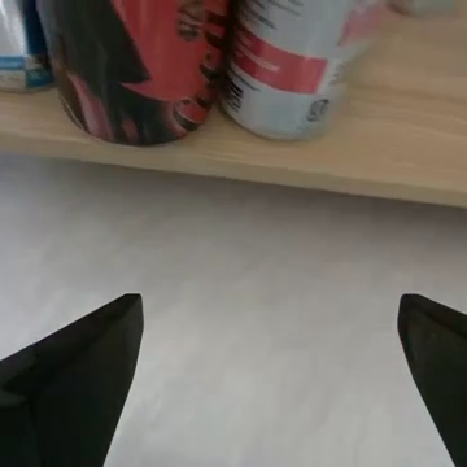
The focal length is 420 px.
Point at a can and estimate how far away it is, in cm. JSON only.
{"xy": [135, 47], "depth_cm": 12.9}
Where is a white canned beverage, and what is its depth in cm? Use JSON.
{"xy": [301, 38], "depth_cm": 14.6}
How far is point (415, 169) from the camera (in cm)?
19.9
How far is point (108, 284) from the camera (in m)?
0.193
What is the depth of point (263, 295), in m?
0.204
